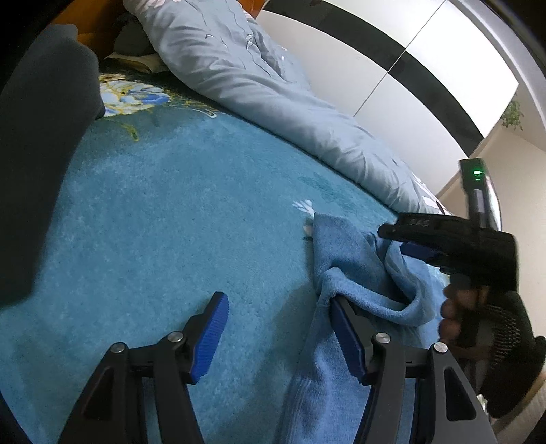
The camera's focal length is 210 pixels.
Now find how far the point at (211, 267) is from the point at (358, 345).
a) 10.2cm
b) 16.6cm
a

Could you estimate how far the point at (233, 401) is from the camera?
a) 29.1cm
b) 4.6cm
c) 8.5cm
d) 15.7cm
c

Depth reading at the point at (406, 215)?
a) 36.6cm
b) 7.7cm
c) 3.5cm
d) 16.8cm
d

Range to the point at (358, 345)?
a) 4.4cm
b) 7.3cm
b

